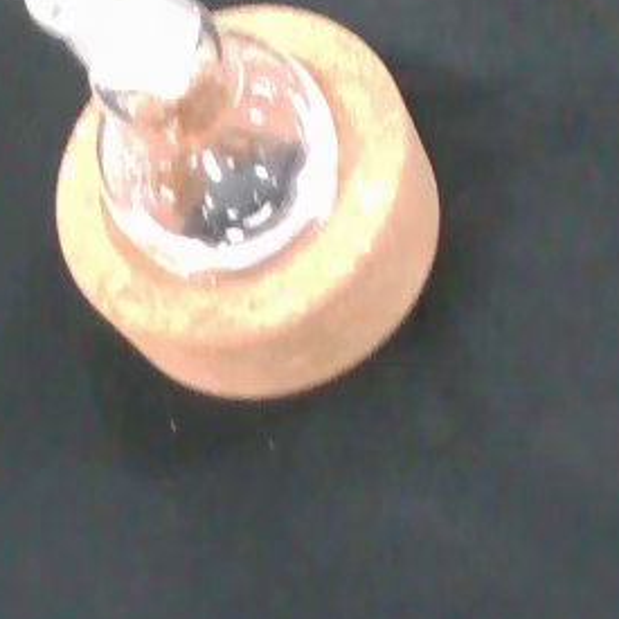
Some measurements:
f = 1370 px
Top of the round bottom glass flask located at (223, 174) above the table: 64mm
